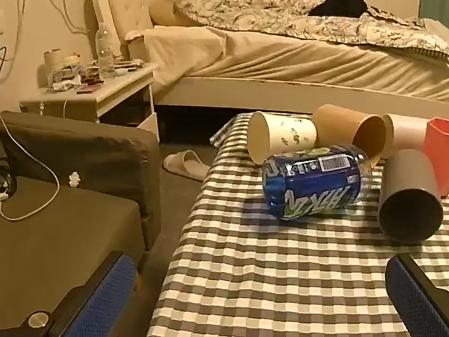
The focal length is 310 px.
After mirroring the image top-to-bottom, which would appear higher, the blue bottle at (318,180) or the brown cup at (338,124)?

The blue bottle

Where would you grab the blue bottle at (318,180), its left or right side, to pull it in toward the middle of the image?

Left

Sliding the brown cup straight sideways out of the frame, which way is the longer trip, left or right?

Left

